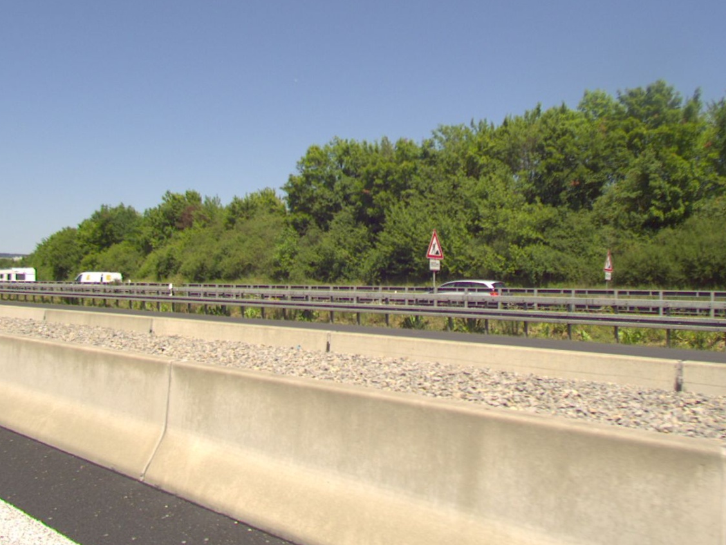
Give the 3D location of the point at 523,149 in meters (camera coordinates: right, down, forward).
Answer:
(11.56, -8.63, 46.70)

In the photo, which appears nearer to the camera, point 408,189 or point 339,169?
point 408,189

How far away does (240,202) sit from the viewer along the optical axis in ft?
244

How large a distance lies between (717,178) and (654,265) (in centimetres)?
883

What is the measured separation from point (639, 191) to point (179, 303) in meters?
28.3

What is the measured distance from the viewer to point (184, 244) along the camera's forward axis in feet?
247

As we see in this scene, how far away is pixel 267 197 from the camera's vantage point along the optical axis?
7750cm

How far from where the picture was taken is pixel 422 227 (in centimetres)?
4940

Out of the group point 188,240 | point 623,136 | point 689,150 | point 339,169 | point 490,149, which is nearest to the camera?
point 689,150

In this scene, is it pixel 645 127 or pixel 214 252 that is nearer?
pixel 645 127

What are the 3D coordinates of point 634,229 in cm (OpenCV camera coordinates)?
(1674, -261, 4014)

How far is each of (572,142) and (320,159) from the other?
26094 millimetres

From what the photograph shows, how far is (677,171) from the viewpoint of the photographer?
1503 inches

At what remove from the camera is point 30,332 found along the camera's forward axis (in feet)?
30.1

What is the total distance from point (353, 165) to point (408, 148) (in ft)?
26.0

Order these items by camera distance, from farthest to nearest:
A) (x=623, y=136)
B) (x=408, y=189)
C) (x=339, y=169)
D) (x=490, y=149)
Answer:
(x=339, y=169), (x=408, y=189), (x=490, y=149), (x=623, y=136)

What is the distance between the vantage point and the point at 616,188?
4216 cm

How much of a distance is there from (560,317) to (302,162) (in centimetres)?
4692

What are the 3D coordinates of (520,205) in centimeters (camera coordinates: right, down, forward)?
(1177, -493, 4852)

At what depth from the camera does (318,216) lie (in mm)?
64238

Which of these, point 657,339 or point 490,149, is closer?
point 657,339

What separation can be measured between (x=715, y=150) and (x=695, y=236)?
631 centimetres

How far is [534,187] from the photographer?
45395mm
